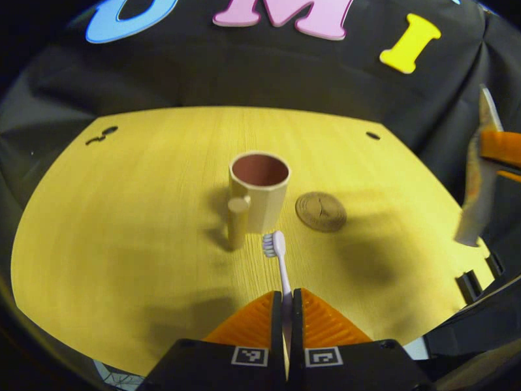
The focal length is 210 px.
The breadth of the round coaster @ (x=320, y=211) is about 8.9 cm.
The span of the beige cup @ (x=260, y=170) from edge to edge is 6.2 cm.
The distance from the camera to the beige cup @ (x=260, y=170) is 27.8 cm.
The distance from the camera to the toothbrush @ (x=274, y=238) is 16.2 cm.
